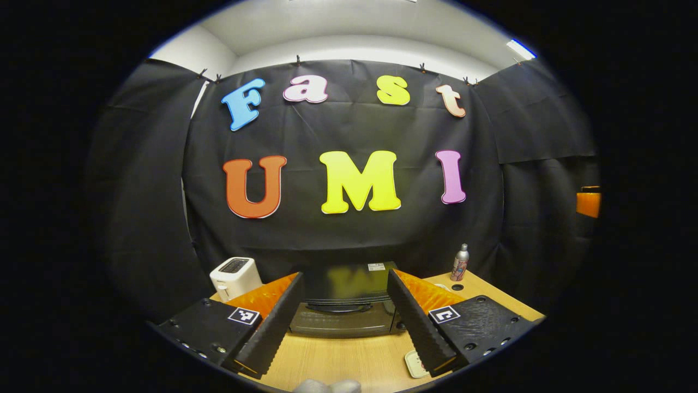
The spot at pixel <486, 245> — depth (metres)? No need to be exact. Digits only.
0.70

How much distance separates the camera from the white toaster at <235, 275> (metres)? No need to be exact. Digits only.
0.40

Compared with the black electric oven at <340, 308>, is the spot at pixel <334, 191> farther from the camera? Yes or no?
Yes.

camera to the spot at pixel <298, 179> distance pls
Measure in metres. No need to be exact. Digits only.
0.68

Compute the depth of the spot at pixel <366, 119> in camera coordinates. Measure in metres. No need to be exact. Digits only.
0.71

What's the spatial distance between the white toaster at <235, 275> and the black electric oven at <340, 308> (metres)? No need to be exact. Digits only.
0.35

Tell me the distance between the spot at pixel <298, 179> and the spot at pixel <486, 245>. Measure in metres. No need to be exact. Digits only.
1.03

